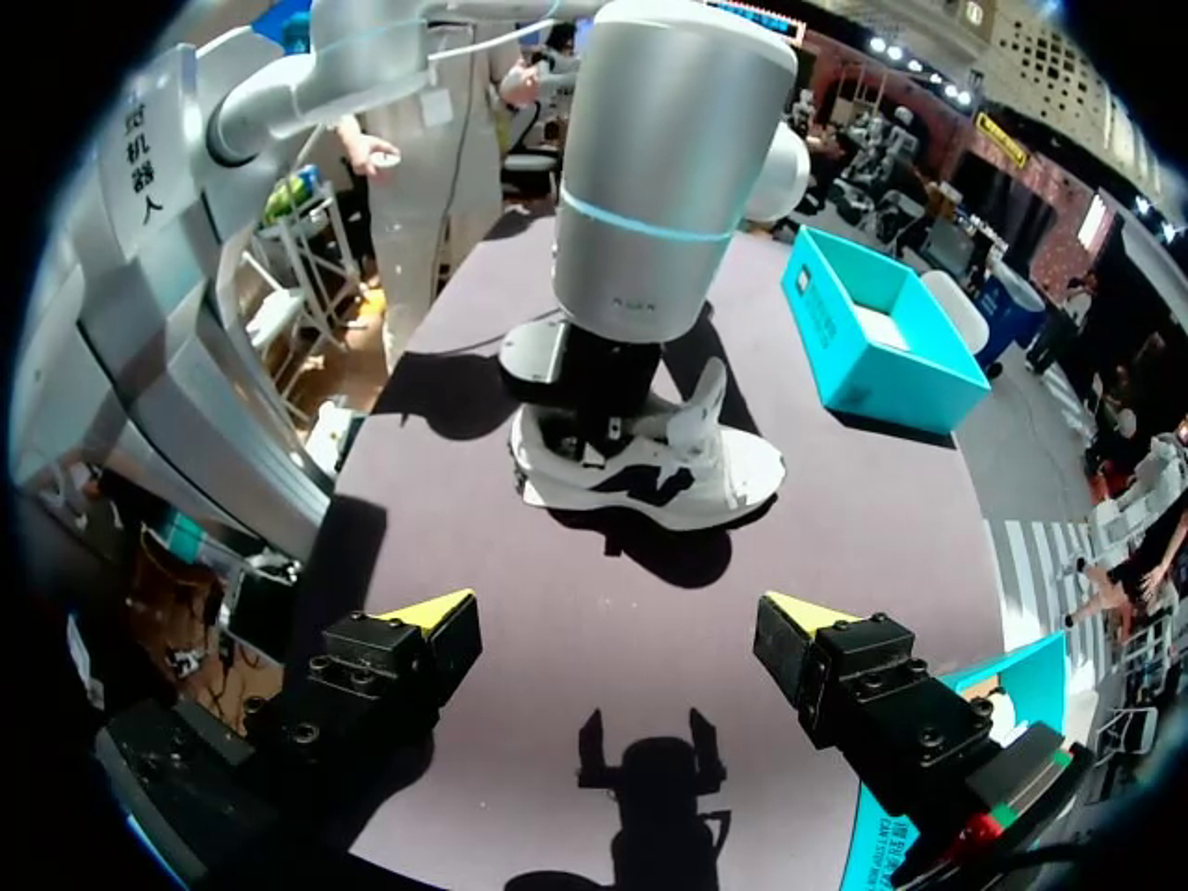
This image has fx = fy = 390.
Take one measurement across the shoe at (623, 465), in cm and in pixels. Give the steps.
Physical span ≈ 25.6 cm
Edge pixels: (521, 491), (748, 434)
Span in the image = √((748 − 521)² + (491 − 434)²) = 234 px
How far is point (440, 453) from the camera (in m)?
0.433
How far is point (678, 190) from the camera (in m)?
0.136
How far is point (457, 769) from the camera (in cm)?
25.2
